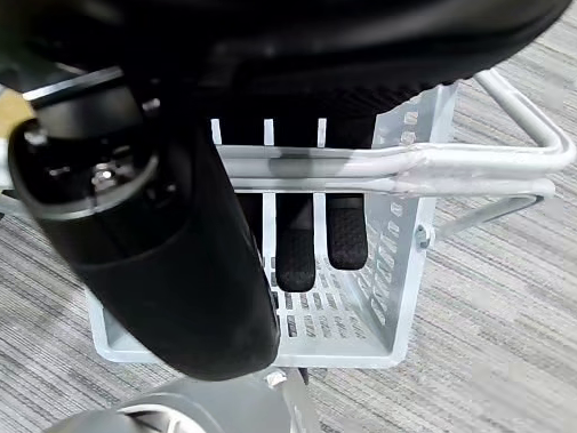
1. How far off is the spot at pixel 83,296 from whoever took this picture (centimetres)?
Approx. 60.8 cm.
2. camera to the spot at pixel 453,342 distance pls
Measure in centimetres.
Approx. 61.5 cm.
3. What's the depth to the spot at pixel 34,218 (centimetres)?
Approx. 5.3 cm.
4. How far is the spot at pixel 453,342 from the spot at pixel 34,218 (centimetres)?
Approx. 68.8 cm.
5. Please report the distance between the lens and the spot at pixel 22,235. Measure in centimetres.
Approx. 63.7 cm.
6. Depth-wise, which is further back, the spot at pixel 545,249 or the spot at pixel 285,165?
The spot at pixel 545,249.
